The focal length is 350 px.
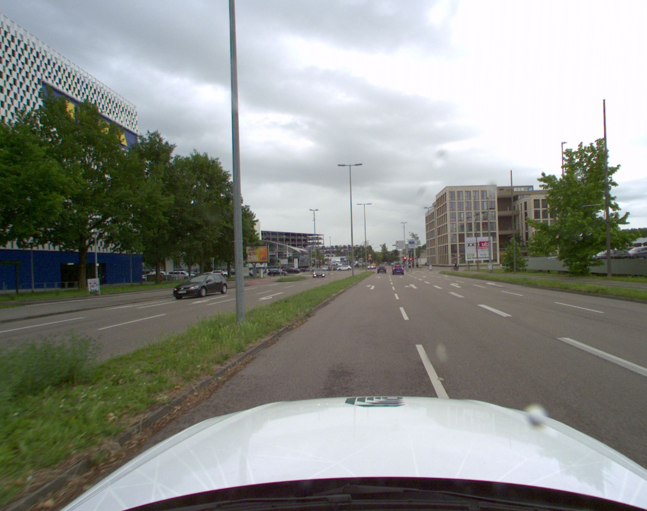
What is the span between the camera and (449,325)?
841 cm

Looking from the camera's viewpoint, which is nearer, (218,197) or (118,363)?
(118,363)

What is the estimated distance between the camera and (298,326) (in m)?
9.17

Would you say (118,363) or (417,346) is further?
(417,346)

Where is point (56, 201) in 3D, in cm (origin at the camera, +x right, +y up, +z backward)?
(-1541, 312, -2313)

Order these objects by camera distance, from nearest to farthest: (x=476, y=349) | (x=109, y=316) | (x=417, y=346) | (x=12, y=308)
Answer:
1. (x=476, y=349)
2. (x=417, y=346)
3. (x=109, y=316)
4. (x=12, y=308)

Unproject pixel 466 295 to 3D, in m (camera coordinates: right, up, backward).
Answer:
(7.03, -1.90, -16.26)

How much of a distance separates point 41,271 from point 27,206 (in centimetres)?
2663

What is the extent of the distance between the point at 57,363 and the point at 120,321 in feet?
27.8

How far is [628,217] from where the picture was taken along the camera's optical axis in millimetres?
22493

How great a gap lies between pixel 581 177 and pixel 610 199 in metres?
2.62

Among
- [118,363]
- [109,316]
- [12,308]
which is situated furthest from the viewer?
[12,308]

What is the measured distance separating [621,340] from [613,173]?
23.7m

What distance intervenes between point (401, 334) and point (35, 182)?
986 inches

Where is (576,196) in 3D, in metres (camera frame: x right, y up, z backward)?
(19.39, 4.50, -24.63)

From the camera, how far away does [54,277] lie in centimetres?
4683

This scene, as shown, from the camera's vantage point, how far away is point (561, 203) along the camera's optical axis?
982 inches

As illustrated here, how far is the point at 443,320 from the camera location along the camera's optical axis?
917 centimetres

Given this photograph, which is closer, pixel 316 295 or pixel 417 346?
pixel 417 346

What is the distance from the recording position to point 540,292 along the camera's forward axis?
16.3 meters

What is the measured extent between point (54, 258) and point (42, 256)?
147cm

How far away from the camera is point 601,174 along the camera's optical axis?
23.3 meters

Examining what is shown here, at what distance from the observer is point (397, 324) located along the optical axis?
891 cm
